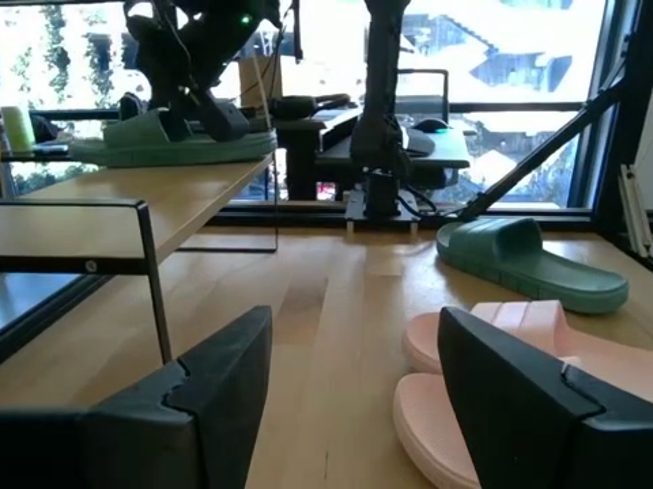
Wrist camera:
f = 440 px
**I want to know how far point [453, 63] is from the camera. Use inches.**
About 98.2 inches.

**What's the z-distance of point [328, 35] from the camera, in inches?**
About 80.9 inches.

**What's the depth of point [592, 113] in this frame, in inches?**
About 26.1 inches.

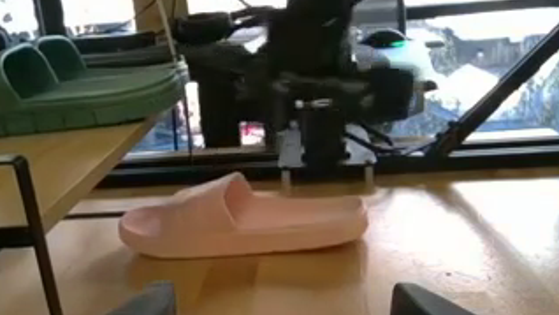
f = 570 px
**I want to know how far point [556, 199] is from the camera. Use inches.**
About 25.9 inches.

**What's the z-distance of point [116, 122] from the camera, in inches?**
About 17.2 inches.

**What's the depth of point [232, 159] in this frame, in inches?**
About 32.3 inches.

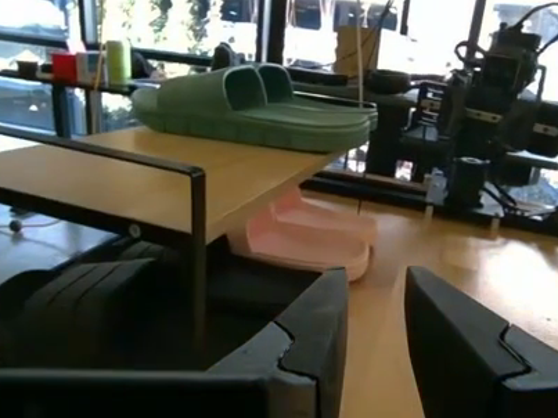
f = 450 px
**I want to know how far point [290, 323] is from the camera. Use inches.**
About 2.9 inches.

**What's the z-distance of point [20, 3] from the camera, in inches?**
About 130.2 inches.

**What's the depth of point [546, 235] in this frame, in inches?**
About 26.9 inches.

